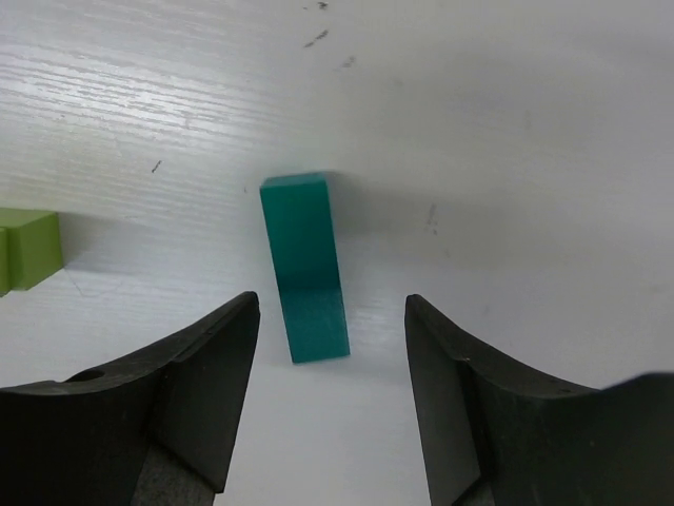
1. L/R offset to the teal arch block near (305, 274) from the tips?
0.4 in to the left.
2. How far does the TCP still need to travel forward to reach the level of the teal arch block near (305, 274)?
0.5 in.
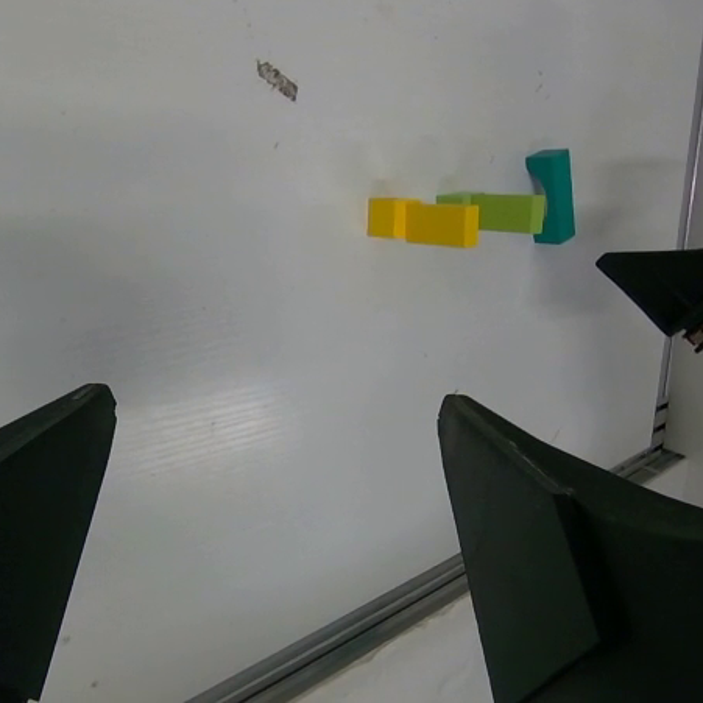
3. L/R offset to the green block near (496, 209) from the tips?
5.5 in to the right.
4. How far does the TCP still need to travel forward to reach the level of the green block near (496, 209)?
9.9 in.
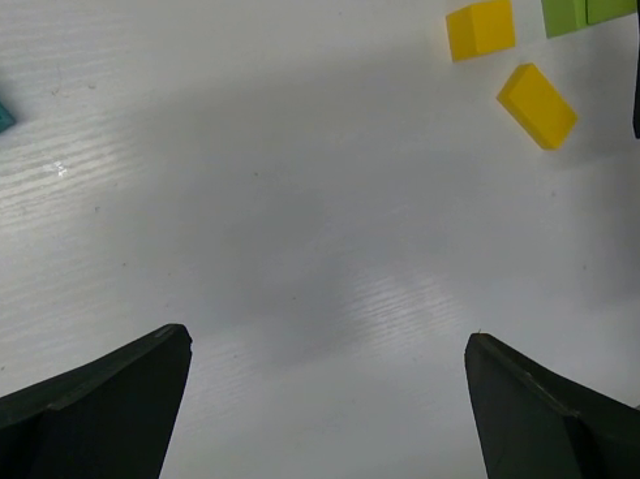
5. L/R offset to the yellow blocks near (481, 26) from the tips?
3.0 in to the right.
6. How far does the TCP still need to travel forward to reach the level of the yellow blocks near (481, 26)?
7.6 in.
